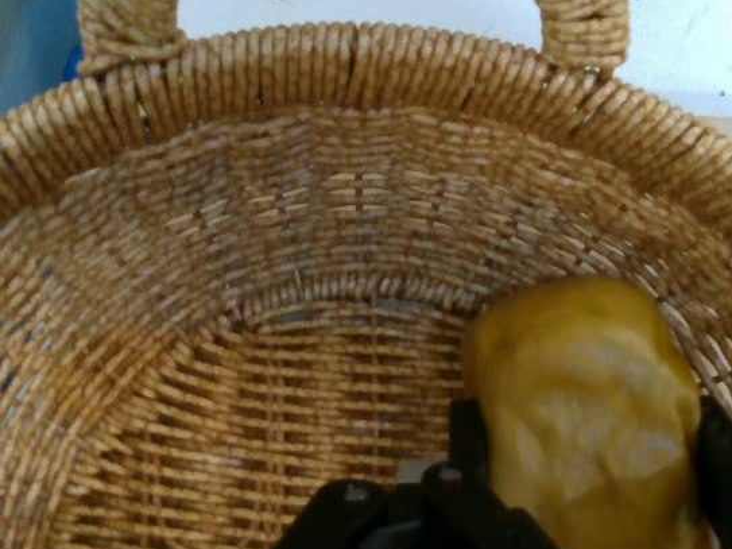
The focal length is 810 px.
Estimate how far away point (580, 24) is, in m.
0.161
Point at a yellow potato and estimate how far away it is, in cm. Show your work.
Position in the image: (587, 413)
Endpoints: (488, 436), (700, 416)
Apparent span = sqrt((700 - 488)^2 + (436 - 416)^2) = 213 px
Real span ≈ 4.3 cm
Depth = focal length * real span / apparent span = 810 * 4.3 / 213 = 16.4 cm
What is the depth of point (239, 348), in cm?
23.2
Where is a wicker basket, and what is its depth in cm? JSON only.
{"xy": [270, 244], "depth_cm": 22.3}
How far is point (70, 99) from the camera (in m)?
0.167
